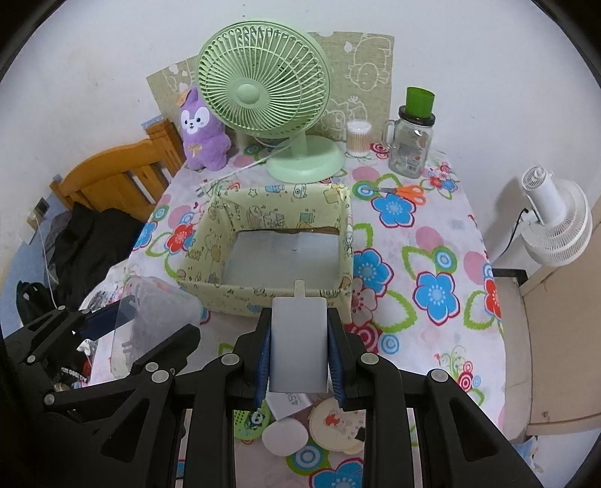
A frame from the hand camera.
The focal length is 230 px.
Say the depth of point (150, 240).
0.423 meters

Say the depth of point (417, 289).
0.301 meters

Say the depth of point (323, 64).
0.219 meters

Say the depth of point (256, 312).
0.275 meters

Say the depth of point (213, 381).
0.064 meters

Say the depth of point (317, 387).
0.086 meters

